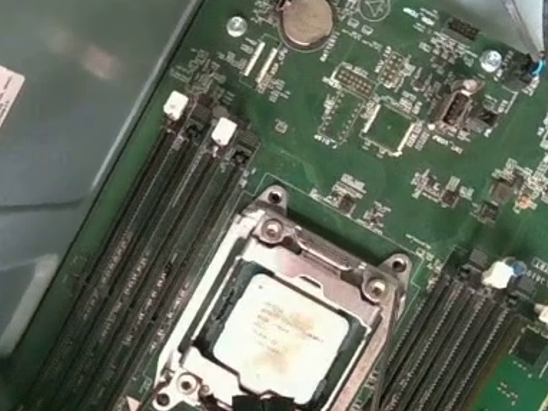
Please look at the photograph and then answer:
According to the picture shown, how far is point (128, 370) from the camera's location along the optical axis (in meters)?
0.224

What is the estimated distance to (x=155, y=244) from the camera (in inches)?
8.88

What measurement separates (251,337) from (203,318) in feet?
0.064

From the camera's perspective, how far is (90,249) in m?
0.226

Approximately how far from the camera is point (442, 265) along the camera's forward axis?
0.756 feet

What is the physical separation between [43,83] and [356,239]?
137mm

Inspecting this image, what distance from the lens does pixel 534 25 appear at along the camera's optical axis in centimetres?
24.1

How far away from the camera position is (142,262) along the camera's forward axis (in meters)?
0.225

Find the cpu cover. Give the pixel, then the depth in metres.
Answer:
(314, 262), 0.222 metres

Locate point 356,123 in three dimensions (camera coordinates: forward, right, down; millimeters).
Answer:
(228, 32, -32)

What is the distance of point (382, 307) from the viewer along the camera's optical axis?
22.4cm

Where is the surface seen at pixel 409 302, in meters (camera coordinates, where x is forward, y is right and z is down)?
(0.230, 0.054, 0.039)

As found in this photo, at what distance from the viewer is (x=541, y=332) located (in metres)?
0.214

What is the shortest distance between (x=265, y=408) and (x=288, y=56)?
0.453ft
